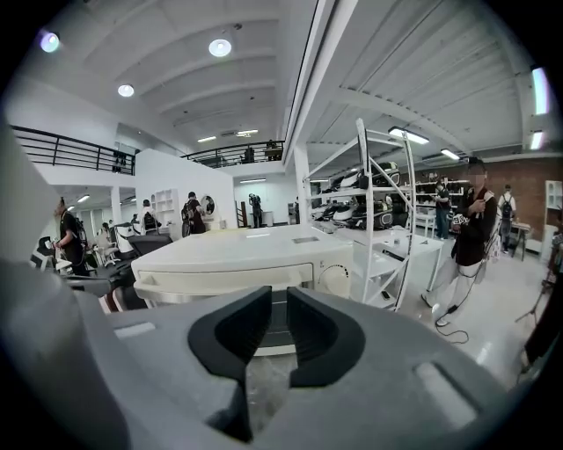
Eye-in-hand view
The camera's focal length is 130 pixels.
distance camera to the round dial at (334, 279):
193 mm
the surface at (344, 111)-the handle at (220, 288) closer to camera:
the handle at (220, 288)
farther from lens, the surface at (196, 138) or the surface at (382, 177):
the surface at (196, 138)
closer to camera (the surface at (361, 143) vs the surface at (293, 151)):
the surface at (361, 143)
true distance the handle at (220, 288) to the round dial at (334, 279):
180 mm
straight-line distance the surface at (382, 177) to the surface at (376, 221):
442 mm
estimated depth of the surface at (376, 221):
1167 mm
